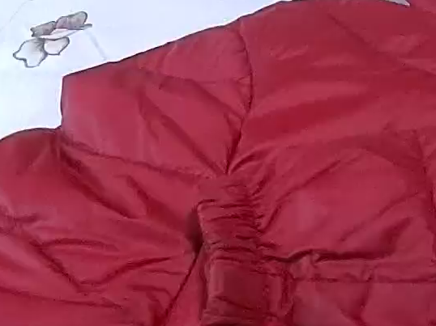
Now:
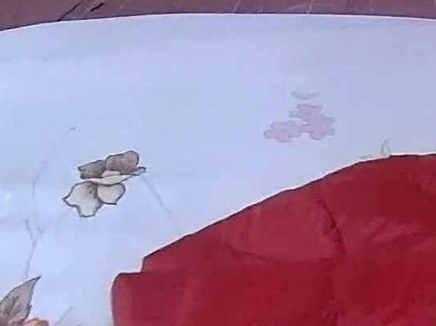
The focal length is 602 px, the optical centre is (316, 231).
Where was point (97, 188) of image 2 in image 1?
[44, 42]
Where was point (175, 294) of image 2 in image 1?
[85, 109]
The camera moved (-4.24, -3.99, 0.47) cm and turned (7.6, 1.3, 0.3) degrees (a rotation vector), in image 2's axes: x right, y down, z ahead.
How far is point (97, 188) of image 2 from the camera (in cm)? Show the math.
In image 1: (44, 42)
Lens distortion: too large to triangulate
Depth ≈ 29.4 cm
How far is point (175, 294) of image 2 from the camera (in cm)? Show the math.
In image 1: (85, 109)
Lens distortion: too large to triangulate
Depth ≈ 21.2 cm
